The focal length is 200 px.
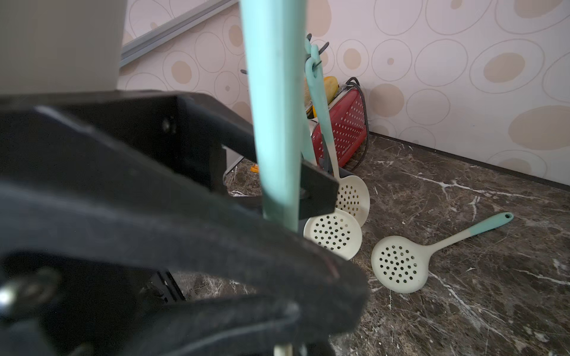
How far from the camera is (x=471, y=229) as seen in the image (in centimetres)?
42.5

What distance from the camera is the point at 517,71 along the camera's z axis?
39.9 cm

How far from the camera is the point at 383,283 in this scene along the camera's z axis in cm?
41.3

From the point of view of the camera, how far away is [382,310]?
7.3 centimetres

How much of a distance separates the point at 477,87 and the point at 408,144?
0.20m

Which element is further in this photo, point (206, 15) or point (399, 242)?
point (206, 15)

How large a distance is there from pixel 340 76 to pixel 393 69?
163 mm

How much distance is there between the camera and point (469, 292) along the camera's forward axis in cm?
37.3

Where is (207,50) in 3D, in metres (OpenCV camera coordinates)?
(-0.239, -0.366, 0.618)

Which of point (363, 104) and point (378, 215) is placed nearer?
point (378, 215)

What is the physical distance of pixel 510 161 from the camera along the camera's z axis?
0.50 meters

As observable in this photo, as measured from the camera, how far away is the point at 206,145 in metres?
0.09

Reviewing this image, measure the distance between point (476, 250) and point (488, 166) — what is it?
23.3cm

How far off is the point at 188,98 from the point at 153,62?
1.952 ft

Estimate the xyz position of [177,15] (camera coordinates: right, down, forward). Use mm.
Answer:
(-285, -404, 533)

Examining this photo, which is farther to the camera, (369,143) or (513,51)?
(369,143)

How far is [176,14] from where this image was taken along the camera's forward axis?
53.1cm
